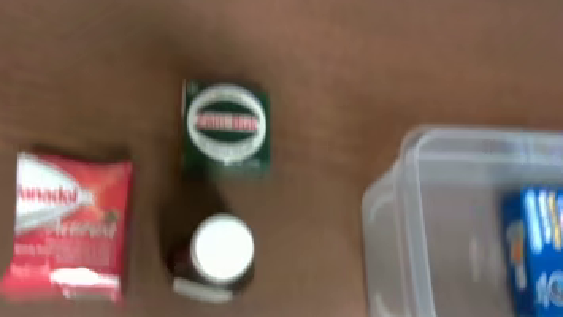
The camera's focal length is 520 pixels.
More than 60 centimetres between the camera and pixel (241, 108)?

nope

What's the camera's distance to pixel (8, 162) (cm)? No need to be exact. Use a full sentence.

Measured from the camera, pixel (8, 162) is 35 centimetres away.

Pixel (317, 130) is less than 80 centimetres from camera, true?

yep

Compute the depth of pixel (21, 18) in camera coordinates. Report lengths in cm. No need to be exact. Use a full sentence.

Measured from the camera, pixel (21, 18) is 39 centimetres away.

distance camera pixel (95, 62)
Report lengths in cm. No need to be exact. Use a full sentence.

The range from the camera to pixel (95, 62) is 39 centimetres.

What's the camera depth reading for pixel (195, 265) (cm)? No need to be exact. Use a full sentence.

By my estimate, pixel (195, 265) is 25 centimetres from the camera.

